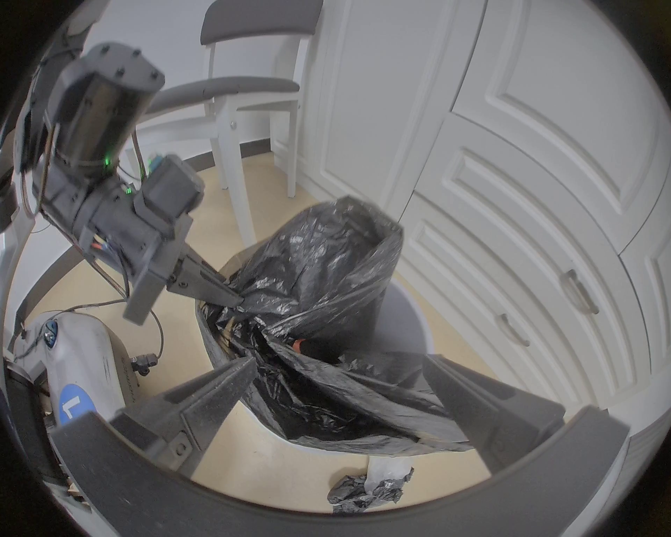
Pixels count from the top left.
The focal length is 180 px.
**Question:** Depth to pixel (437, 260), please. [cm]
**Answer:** I'd say 41.9 centimeters.

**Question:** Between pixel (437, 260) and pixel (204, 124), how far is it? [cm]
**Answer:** 56.0 centimeters or so.

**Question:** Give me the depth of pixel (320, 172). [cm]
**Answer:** Somewhere near 61.1 centimeters.

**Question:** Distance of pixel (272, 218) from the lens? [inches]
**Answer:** About 24.8 inches.

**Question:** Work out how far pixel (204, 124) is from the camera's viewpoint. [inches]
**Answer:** Maybe 8.0 inches.

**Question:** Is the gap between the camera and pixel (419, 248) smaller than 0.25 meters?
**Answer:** no

